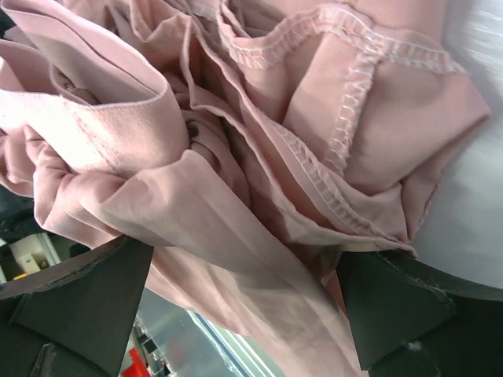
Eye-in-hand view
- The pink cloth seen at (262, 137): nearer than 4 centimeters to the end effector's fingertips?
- No
